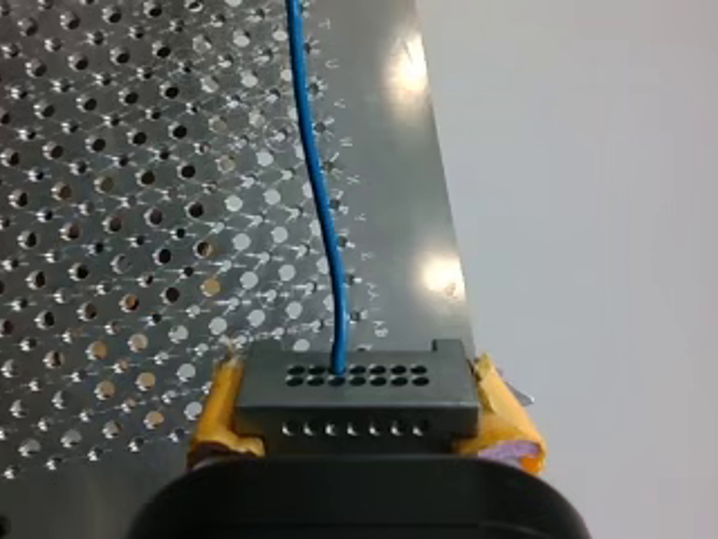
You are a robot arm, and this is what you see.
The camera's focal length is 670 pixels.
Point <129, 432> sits 335 millimeters from the camera.
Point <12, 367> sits 328 millimeters from the camera.
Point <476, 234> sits 393 millimeters from the camera.
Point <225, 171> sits 342 millimeters from the camera.
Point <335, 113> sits 352 millimeters from the camera.
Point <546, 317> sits 404 millimeters from the camera.
